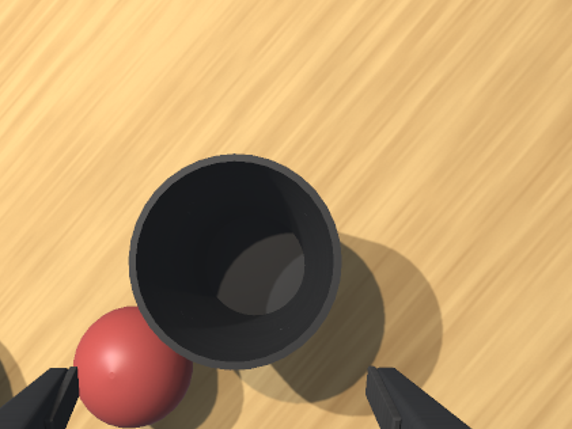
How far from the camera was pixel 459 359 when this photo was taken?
26.9 centimetres

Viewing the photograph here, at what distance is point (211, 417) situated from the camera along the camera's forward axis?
0.890 feet

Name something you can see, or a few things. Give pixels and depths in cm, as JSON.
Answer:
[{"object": "cup", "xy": [235, 261], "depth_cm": 27.6}, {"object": "ball", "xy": [129, 371], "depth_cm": 22.1}]

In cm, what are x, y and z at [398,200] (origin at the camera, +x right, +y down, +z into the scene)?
(5.8, -0.7, 28.0)

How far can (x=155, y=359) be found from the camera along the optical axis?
0.227 meters

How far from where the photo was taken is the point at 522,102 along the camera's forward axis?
0.282 meters

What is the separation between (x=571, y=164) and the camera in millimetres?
277

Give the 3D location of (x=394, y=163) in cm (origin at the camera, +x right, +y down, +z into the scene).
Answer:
(5.6, -2.7, 28.2)

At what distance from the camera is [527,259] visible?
0.895ft

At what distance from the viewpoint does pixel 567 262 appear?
272 mm

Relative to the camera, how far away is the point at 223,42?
0.971ft
